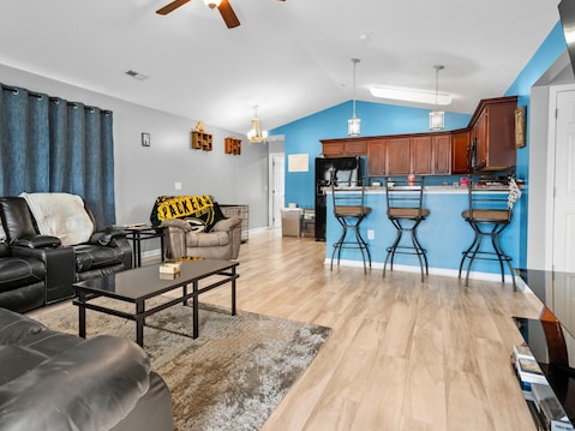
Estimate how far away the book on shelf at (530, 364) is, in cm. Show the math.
Edges: (516, 345), (537, 383)
True size ≈ 21.9 cm
Size in the image = √((537 - 516)² + (383 - 345)²) = 43 px
Focal length ≈ 340 px
Distance from the camera = focal length × true size / size in the image = 340 × 21.9 / 43 = 173.2 cm
